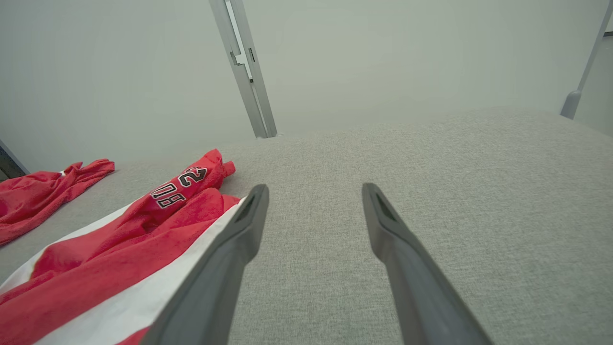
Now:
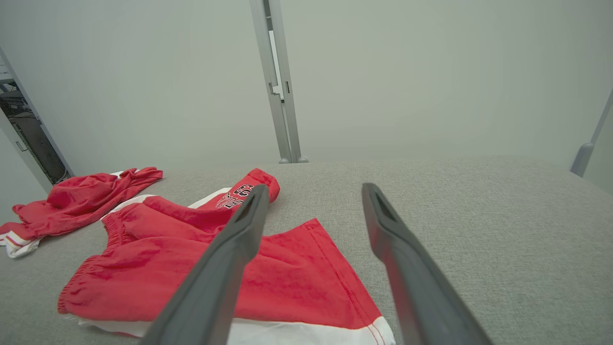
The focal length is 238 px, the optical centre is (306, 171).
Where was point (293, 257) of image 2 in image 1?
hidden
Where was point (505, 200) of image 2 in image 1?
[500, 152]
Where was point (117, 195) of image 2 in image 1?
[59, 195]
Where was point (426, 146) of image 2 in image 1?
[409, 108]
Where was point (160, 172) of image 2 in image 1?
[111, 164]
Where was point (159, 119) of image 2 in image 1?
[115, 106]
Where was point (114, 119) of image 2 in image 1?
[65, 111]
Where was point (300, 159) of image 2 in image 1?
[277, 135]
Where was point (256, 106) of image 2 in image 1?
[221, 81]
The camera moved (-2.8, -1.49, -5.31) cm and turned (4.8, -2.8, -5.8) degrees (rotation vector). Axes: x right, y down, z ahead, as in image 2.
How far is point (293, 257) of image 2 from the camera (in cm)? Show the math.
In image 1: hidden, so can't triangulate
Depth by eye: about 25.4 cm
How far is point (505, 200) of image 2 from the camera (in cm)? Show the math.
In image 1: (500, 152)
Lens distortion: small
With the camera's turn undone = (500, 152) rotated by (-4.8, 2.8, 5.8) degrees = (520, 193)
Shift in x = 520 - 505 = 15 px
Pixels from centre = 520 - 306 = 214 px
Depth = (focal length * move right - pixels from centre * move ahead) / shift = (238 * (-2.8) - 214 * (-5.31)) / 15 = (-666.4 - (-1136.34)) / 15 = 469.94 / 15 = 31.3 cm
